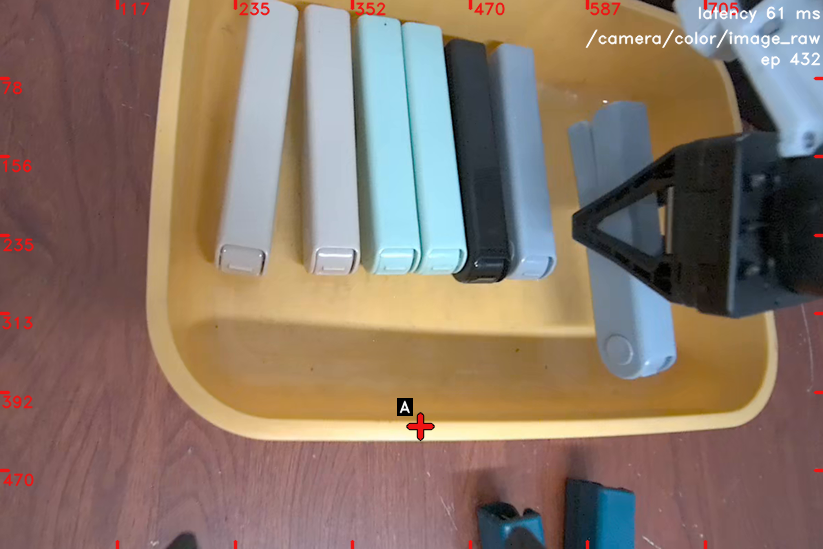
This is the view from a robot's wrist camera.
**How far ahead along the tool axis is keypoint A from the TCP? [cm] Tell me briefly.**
The axial distance from the jaws to keypoint A is 8.8 centimeters.

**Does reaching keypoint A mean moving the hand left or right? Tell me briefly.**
Relative to the gripper, keypoint A is on the right.

